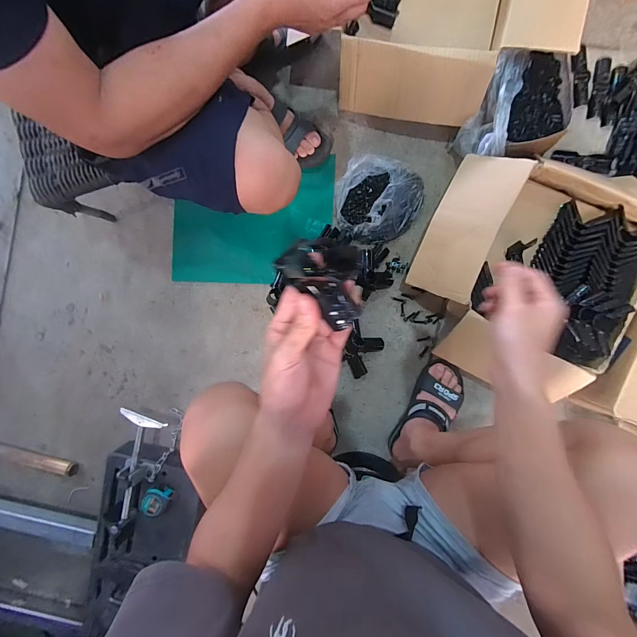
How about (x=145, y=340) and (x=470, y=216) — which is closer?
(x=470, y=216)

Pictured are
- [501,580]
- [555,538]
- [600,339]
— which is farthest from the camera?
[600,339]

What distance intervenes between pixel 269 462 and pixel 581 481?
34.0 centimetres

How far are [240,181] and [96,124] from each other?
0.166 meters

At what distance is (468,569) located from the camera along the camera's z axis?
1.465 feet

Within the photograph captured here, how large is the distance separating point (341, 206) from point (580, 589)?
71.8cm

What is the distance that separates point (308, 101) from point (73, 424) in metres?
1.010

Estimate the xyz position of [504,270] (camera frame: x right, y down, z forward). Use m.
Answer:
(0.221, -0.057, 0.381)

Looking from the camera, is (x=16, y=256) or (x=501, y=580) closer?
(x=501, y=580)

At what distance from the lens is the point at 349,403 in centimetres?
76.7

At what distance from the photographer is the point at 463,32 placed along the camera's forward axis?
669mm

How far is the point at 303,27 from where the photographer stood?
0.410 m

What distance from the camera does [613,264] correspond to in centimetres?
61.7

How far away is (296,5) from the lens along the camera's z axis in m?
0.382

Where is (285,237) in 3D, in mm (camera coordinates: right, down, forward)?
(-81, -199, 793)

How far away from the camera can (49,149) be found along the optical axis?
2.063 ft

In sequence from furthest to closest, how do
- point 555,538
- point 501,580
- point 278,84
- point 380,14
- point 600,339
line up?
point 278,84, point 380,14, point 600,339, point 501,580, point 555,538

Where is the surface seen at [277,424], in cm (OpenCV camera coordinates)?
(-3.7, 9.5, 28.8)

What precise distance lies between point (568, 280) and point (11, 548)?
5.118 ft

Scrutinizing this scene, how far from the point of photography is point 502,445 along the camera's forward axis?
352mm

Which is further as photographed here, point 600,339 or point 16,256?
point 16,256

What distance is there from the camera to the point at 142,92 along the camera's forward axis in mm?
374

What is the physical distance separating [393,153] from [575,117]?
411 mm
